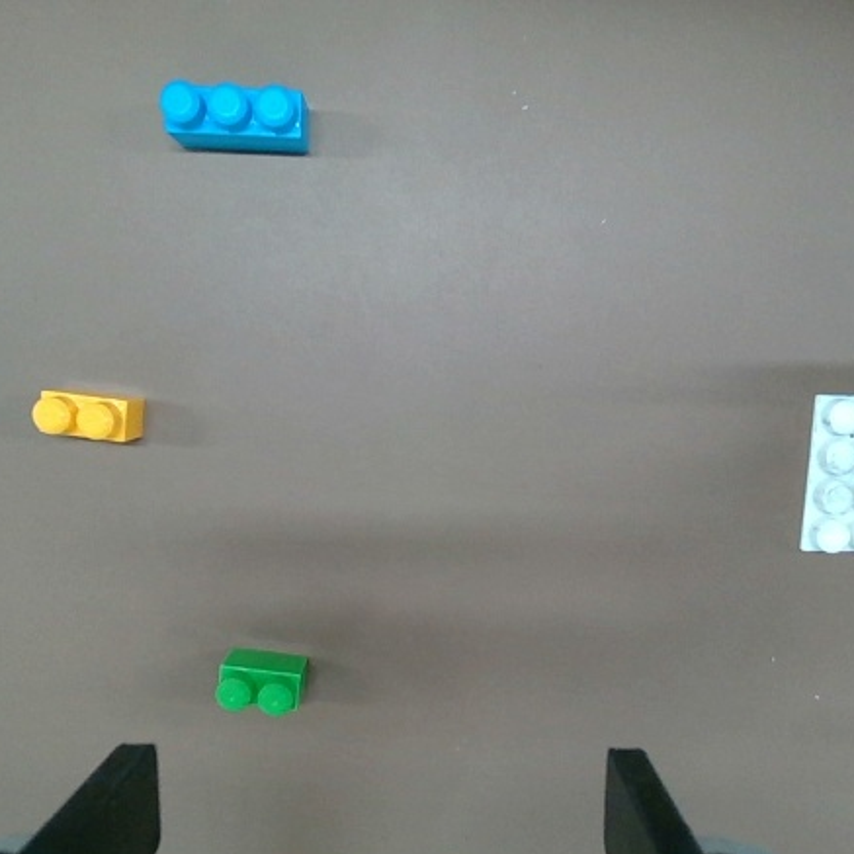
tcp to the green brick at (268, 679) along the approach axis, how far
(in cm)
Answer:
Approx. 41.4 centimeters
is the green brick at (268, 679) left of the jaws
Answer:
Yes
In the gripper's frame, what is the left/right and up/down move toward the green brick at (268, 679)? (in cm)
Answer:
11.9 centimeters left, 13.1 centimeters down
